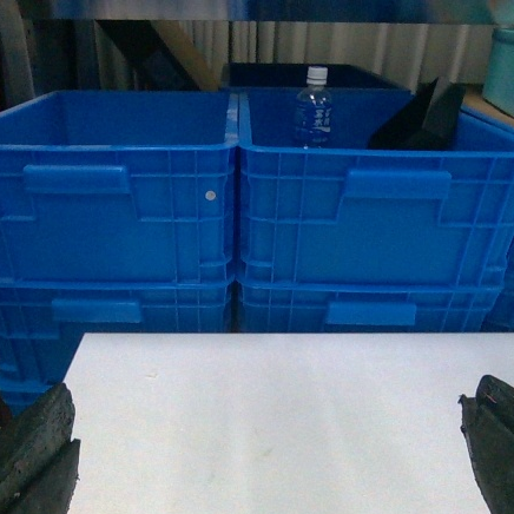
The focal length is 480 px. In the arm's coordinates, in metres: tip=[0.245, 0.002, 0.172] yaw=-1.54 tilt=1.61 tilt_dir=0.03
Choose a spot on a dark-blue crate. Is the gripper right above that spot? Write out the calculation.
Dark-blue crate: at (73, 185)
Where the gripper would land: below the image
Gap right in the image: about -0.163 m
Gap up in the image: about 0.384 m
Image right, in the arm's axes = (cos(yaw), sin(yaw)) = (cos(-1.54), sin(-1.54)) = (0.031, -1.000)
Image up, in the arm's axes = (-sin(yaw), cos(yaw)) = (1.000, 0.031)
Move = gap right * image right + gap up * image up = -0.163 * (0.031, -1.000) + 0.384 * (1.000, 0.031) = (0.379, 0.175) m
Goal = tip + move = (0.245, 0.002) + (0.379, 0.175) = (0.624, 0.177) m
Distance to move = sqrt(0.379^2 + 0.175^2) = 0.417 m
Lined up (within 0.02 m)? 0.417 >= 0.02, so no
